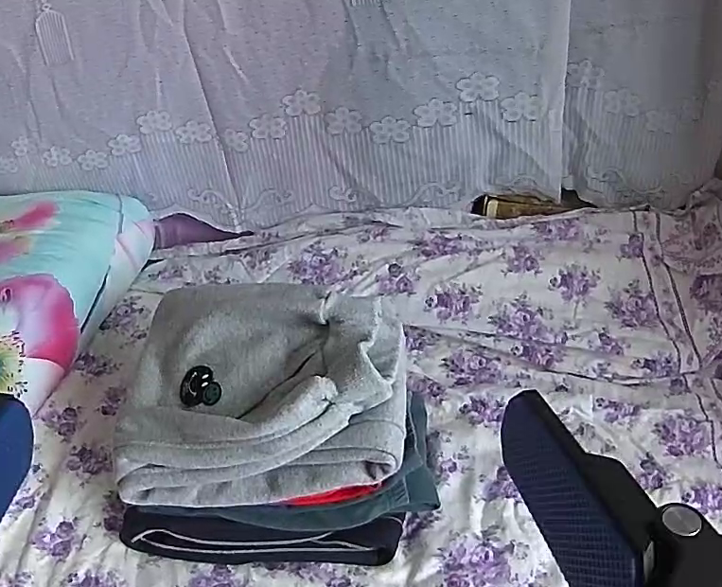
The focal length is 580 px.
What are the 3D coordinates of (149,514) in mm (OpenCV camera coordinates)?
(-181, 202, 472)

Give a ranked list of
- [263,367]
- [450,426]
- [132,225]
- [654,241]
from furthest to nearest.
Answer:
[132,225]
[654,241]
[450,426]
[263,367]

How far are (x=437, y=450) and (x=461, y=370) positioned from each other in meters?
0.113

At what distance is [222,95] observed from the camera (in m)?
0.736

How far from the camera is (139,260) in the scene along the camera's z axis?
79.9 centimetres

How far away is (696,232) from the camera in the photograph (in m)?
0.703

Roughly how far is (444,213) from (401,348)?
0.316 meters

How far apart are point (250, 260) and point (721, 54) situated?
0.711 metres

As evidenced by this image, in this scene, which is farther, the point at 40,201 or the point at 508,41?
the point at 40,201

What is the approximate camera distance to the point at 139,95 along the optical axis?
0.738 metres

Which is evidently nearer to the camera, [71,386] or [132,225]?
[71,386]

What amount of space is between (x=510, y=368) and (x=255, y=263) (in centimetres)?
36.6

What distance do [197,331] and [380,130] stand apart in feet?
1.186

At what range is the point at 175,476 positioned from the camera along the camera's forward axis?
0.435 metres

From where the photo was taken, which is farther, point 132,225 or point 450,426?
point 132,225

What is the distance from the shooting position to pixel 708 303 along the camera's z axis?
0.663 meters

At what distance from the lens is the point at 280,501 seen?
45.3cm

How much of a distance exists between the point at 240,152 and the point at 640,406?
0.612 m

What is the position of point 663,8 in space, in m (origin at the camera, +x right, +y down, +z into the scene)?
(0.393, -0.334, 0.594)

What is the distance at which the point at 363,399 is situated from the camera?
42.9 cm

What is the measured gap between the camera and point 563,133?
684 millimetres

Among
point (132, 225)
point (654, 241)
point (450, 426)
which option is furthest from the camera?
point (132, 225)

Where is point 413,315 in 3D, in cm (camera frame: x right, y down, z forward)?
(6.4, 2.7, 70.2)
